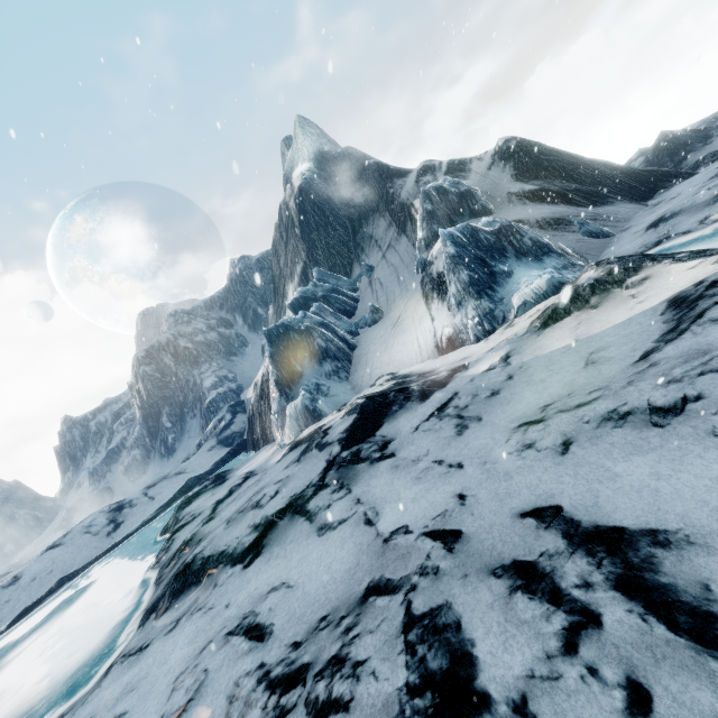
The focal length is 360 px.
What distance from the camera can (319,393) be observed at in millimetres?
22688

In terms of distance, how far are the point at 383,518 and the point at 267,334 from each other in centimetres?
2225

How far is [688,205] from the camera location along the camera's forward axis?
15.8 metres

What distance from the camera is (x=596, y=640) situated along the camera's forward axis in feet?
9.71

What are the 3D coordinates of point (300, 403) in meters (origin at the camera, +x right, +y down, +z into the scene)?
(-3.59, 2.70, 21.88)

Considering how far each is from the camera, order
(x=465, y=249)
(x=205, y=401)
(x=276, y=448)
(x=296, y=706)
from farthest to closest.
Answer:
(x=205, y=401)
(x=276, y=448)
(x=465, y=249)
(x=296, y=706)

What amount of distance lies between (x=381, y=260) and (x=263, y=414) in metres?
18.4

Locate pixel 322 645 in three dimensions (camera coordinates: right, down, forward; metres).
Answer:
(-0.46, 3.65, 4.57)

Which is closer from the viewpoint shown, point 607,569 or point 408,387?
point 607,569

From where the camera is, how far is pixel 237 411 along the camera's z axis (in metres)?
46.2

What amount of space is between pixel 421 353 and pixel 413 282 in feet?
30.2

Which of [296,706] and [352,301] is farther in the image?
[352,301]

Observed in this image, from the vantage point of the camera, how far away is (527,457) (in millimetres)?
6203

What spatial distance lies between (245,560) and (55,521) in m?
81.2

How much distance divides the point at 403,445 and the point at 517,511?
4677 mm

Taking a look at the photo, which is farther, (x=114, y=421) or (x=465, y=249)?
(x=114, y=421)

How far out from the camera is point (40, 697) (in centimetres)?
1062

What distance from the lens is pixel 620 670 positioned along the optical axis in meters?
2.71

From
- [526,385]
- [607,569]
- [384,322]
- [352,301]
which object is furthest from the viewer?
[352,301]

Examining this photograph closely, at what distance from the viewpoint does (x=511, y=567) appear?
4.14 metres

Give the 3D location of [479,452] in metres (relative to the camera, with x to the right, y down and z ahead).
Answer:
(2.45, 1.90, 7.30)

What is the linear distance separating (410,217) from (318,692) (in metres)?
35.3

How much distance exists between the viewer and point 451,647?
3465mm
